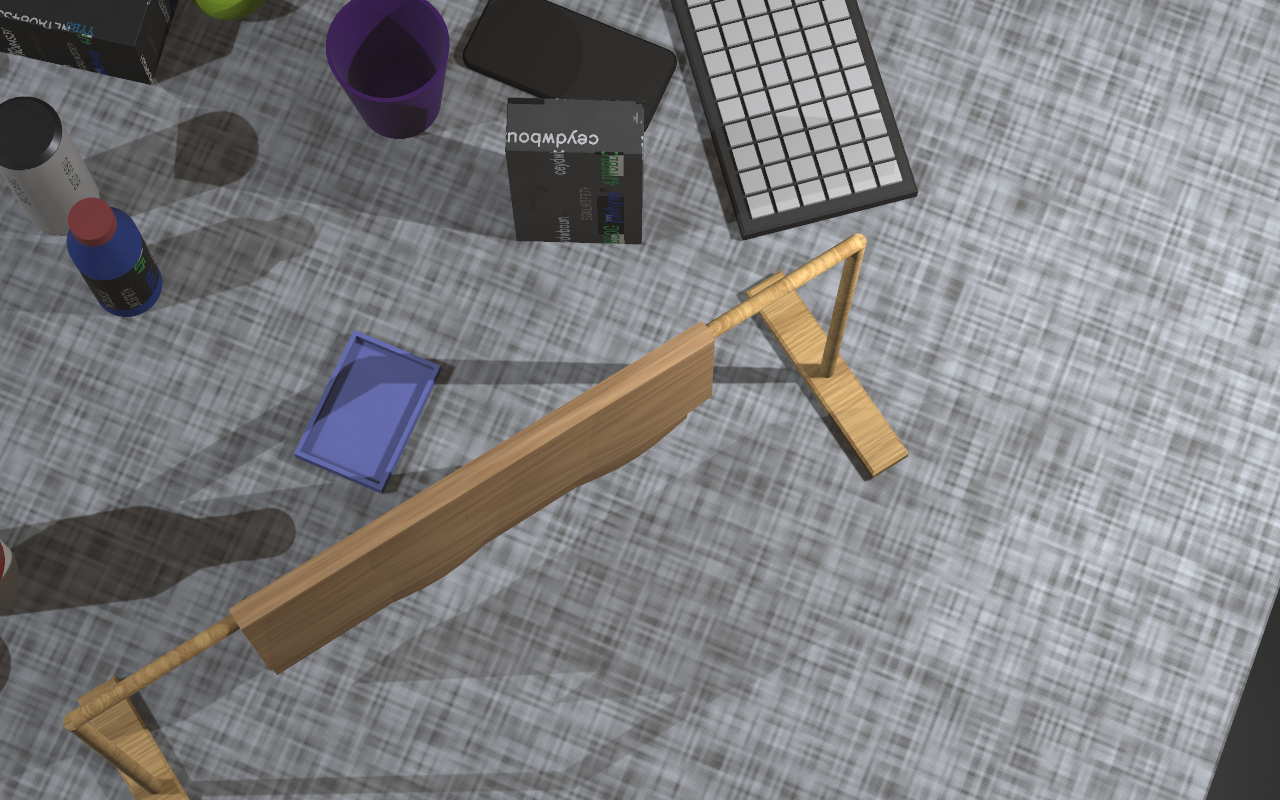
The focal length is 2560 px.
The distance from the camera to the cup at column 390, row 62 is 1.9 m.
From the lens, point column 606, row 230 is about 1.8 m away.
The distance from the camera to the phone at column 567, row 55 is 1.9 m.
